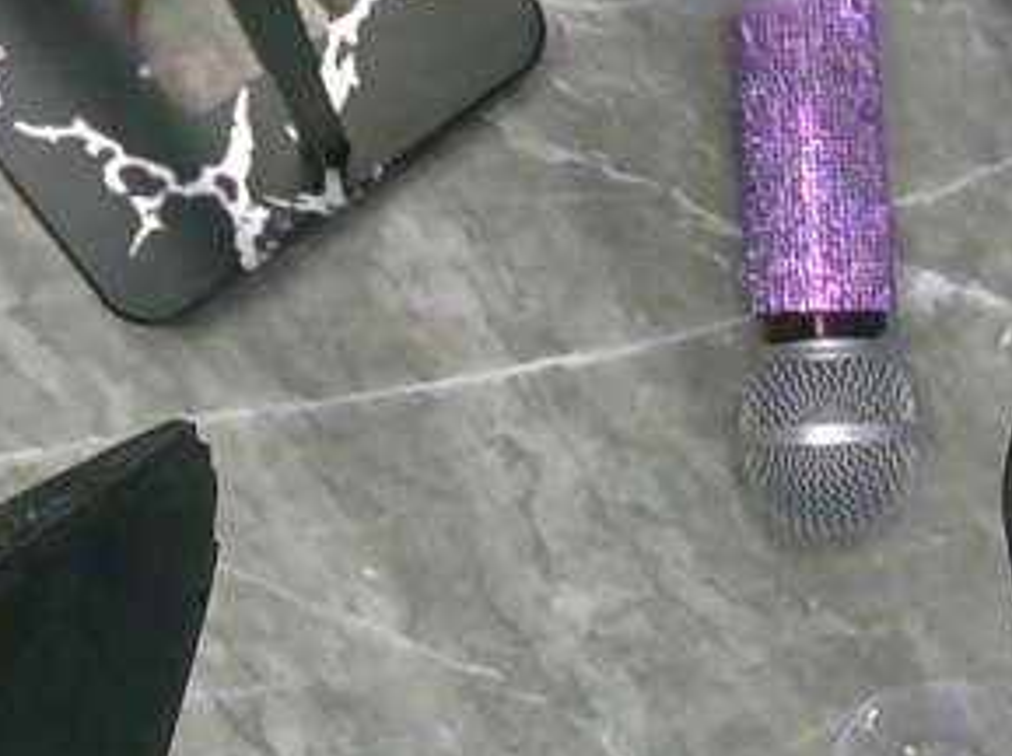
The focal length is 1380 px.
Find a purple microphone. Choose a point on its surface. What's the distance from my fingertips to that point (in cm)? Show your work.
Where the fingertips would meet: at (606, 458), depth ≈ 14.9 cm
Purple microphone: at (828, 407), depth ≈ 36.2 cm
Forward = object depth - fingertip depth = 36.2 - 14.9 = 21.3 cm
Right of the fingertips ≈ 5.0 cm
Down from the fingertips ≈ 1.3 cm
Distance = sqrt(forward^2 + right^2 + down^2) = sqrt(21.3^2 + 5.0^2 + 1.3^2) = 21.9 cm
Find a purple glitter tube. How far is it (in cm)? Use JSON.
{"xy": [814, 138], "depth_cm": 37.7}
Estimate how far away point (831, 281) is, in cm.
37.1
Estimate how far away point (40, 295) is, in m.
0.368
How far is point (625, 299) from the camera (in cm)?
40.0
